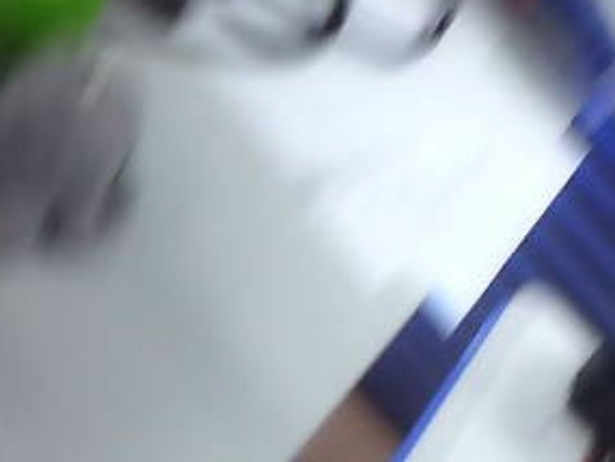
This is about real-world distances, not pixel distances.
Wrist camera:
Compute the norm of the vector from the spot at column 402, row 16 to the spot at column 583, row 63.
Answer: ~16.5 cm
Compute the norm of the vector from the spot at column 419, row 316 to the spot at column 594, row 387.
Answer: ~10.4 cm
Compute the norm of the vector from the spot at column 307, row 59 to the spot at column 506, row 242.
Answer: ~16.2 cm
